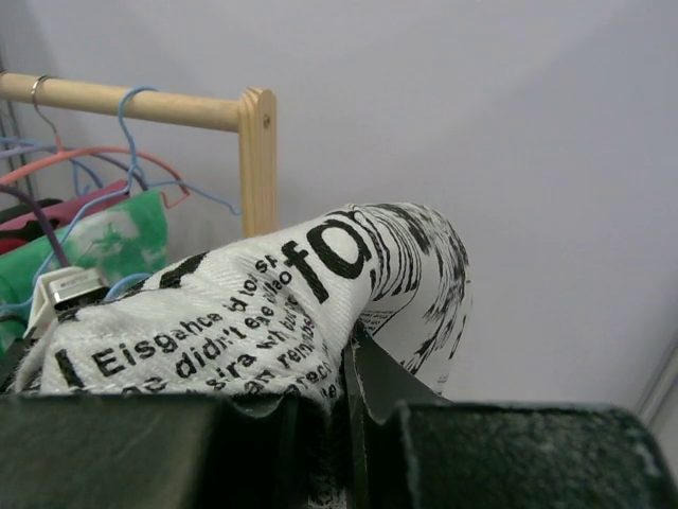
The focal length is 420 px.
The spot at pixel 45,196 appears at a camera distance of 823mm.
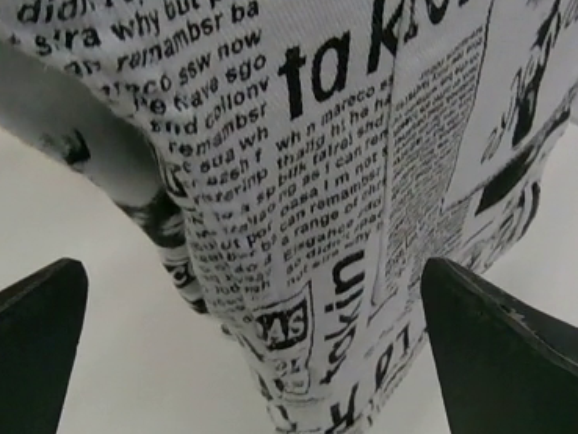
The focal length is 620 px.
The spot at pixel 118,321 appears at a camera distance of 422mm.
